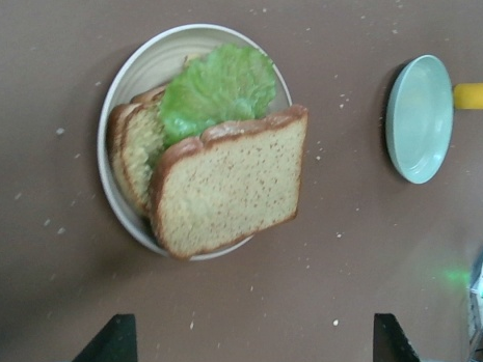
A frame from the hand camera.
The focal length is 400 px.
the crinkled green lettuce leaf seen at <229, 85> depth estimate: 31.7 cm
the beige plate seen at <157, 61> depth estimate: 31.6 cm
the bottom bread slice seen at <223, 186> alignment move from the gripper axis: left by 3.6 cm, up by 3.6 cm
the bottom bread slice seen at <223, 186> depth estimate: 31.9 cm
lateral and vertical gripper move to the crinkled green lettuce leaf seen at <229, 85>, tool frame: left by 3.2 cm, up by 11.5 cm
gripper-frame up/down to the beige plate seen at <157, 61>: up by 13.4 cm
